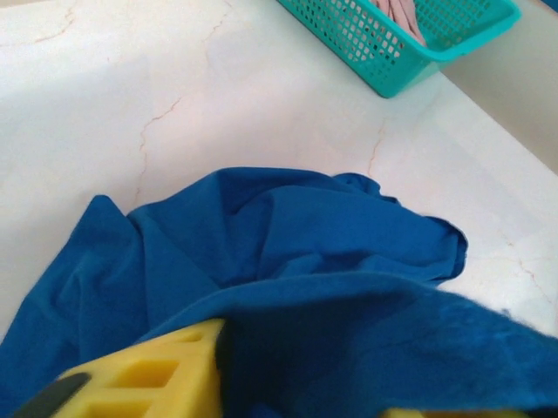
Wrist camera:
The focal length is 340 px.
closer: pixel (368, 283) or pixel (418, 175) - Pixel (368, 283).
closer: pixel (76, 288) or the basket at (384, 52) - Pixel (76, 288).
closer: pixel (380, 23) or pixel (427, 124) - Pixel (380, 23).
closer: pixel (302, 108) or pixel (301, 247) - Pixel (301, 247).
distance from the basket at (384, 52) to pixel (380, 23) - 0.046 metres.
